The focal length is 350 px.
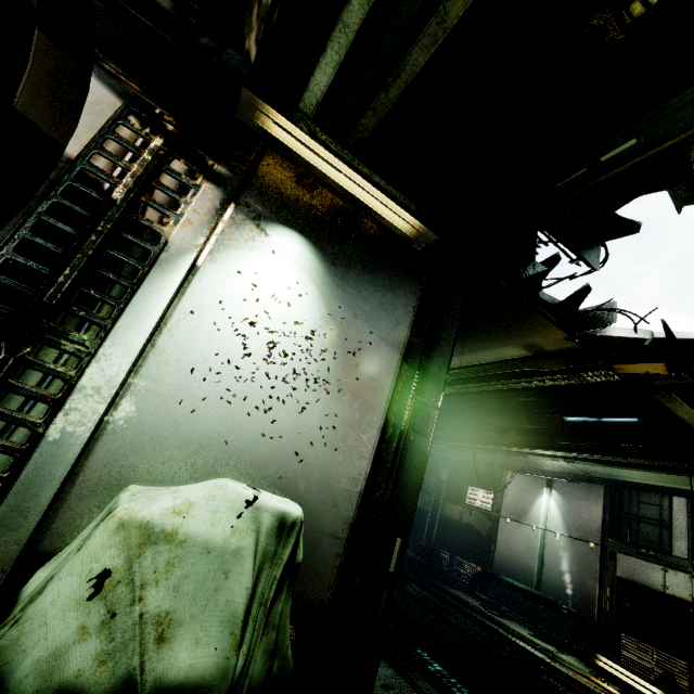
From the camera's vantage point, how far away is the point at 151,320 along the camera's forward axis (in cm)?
190

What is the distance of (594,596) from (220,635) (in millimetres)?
12583

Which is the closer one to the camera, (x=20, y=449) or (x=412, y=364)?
(x=20, y=449)

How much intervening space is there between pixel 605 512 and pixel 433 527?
6.75m

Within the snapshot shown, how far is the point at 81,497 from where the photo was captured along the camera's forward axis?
1.66 metres

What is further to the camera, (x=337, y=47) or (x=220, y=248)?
(x=220, y=248)

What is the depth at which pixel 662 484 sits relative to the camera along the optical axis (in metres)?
8.59

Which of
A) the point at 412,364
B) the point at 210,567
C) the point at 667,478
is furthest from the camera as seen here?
the point at 667,478

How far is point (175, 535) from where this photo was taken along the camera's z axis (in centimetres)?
125

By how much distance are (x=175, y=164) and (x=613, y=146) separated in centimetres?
277

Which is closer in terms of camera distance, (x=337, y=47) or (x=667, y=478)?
(x=337, y=47)

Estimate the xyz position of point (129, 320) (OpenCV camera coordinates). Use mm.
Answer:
(-1161, -142, 1854)

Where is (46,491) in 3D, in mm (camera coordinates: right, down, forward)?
(-1370, 659, 1580)

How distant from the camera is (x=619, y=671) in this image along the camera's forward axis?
24.5 feet

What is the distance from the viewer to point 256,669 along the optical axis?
1.25 metres

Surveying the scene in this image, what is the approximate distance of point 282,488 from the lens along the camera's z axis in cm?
212

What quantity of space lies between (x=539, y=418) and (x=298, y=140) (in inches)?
345

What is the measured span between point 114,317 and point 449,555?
51.7ft

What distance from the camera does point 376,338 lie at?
104 inches

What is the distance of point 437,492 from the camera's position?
15.4 m

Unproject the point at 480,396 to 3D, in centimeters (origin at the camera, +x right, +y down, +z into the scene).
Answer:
(334, 123, 865)

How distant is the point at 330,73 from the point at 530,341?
4022 millimetres

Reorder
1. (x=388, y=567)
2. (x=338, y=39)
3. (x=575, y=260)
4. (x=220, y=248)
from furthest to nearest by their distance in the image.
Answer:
1. (x=575, y=260)
2. (x=388, y=567)
3. (x=220, y=248)
4. (x=338, y=39)
